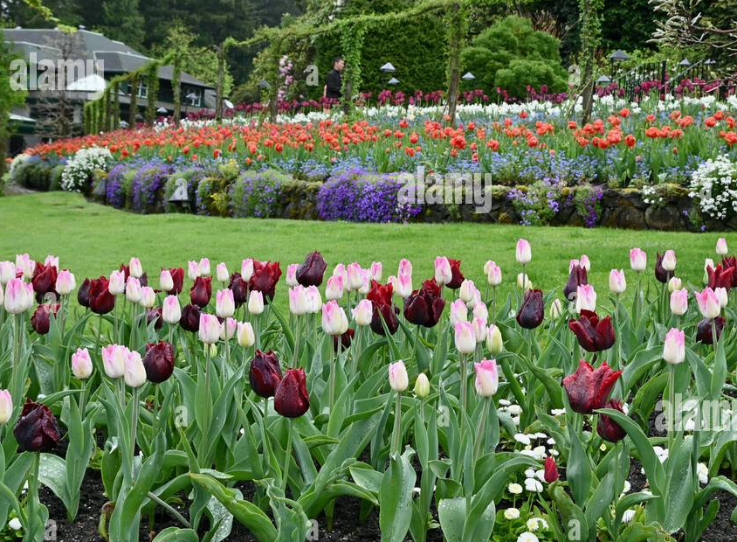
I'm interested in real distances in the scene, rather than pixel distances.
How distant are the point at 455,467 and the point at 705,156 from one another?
25.8ft

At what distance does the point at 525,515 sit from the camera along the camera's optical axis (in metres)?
2.39

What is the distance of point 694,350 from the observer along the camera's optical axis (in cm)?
293

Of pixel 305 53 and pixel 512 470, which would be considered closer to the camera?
pixel 512 470

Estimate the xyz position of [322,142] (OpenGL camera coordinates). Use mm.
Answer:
(-635, 1804, -12991)

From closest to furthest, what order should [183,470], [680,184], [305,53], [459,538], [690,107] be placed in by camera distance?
1. [459,538]
2. [183,470]
3. [680,184]
4. [690,107]
5. [305,53]

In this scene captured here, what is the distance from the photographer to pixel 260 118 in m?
20.2

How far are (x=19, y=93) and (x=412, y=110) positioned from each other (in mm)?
7200

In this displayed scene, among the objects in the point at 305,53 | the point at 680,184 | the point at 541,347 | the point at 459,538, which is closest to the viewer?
the point at 459,538

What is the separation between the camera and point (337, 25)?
1624 centimetres

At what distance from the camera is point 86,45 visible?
41.2 meters

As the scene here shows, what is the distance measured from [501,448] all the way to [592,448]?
417 mm

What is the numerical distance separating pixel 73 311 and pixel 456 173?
19.9ft

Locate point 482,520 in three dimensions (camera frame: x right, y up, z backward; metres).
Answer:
(0.27, -0.58, -2.17)

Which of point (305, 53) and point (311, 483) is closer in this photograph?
point (311, 483)

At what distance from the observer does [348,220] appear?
1076 centimetres

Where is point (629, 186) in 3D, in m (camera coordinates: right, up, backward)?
(2.70, 0.87, -9.41)

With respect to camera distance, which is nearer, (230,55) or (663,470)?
(663,470)

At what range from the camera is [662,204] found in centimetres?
901

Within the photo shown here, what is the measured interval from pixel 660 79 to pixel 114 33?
41907 millimetres

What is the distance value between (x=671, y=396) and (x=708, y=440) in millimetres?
163

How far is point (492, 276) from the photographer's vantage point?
3281mm

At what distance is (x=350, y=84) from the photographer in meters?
16.3
